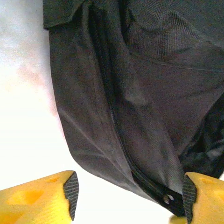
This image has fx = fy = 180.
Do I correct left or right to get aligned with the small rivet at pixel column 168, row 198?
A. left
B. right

B. right

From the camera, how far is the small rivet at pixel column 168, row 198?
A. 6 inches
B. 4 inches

A. 6 inches

